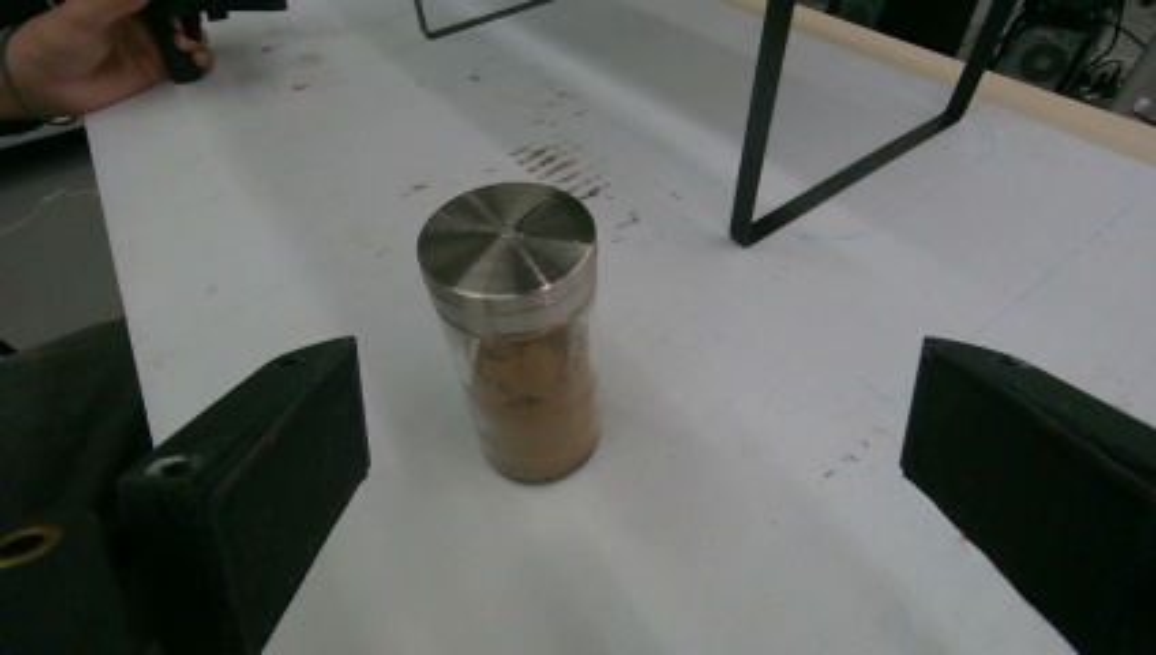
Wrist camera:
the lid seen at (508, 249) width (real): 2 inches
